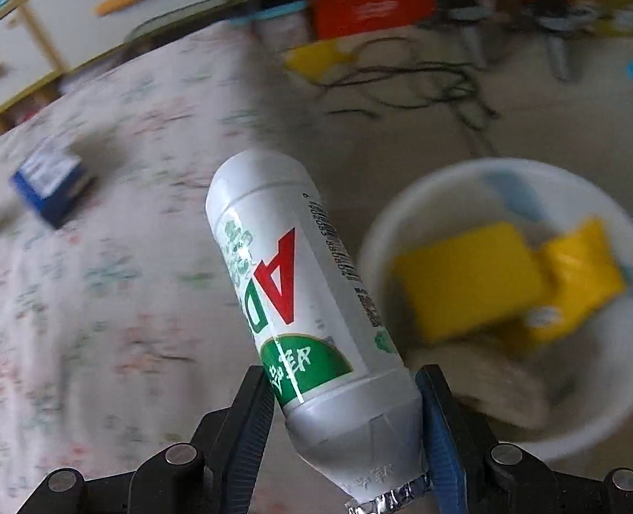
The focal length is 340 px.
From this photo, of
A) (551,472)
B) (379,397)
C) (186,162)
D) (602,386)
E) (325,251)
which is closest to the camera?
(551,472)

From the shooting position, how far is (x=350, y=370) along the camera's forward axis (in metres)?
0.094

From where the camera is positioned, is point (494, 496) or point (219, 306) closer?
point (494, 496)

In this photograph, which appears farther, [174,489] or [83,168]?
[83,168]

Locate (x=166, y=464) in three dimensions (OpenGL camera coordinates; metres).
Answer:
(-0.033, -0.044, -0.070)

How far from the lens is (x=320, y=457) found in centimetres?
9.2

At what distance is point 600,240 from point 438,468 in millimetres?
211

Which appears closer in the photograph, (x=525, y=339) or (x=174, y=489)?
(x=174, y=489)

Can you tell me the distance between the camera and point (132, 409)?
0.194 metres

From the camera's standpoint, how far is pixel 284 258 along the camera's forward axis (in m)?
0.109

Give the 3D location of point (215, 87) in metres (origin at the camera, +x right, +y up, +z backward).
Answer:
(-0.090, 0.147, -0.308)

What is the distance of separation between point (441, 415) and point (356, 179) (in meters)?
0.555

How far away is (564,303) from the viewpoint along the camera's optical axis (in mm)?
220

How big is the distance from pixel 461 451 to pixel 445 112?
68.7cm

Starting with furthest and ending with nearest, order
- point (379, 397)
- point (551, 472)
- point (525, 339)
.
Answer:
point (525, 339)
point (379, 397)
point (551, 472)

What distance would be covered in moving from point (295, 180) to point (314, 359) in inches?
2.29

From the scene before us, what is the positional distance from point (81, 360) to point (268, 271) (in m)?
0.188

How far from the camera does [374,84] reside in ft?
2.342

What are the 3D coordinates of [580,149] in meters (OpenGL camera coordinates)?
(0.473, 0.200, -0.566)

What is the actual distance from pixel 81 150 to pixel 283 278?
0.321 m

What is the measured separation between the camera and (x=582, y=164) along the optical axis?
21.65 inches

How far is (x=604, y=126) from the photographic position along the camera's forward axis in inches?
22.84

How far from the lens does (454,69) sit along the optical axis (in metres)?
0.704
